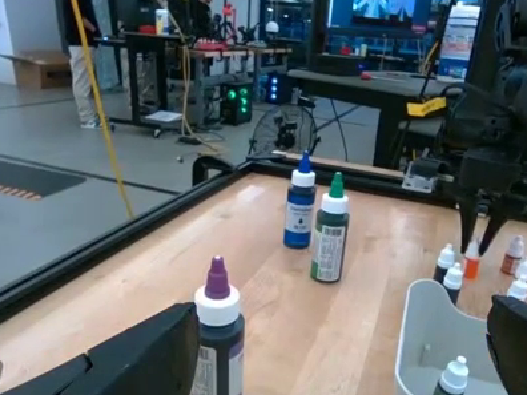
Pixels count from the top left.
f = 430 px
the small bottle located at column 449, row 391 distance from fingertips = 21.3 cm
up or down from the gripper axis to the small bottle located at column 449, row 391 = down
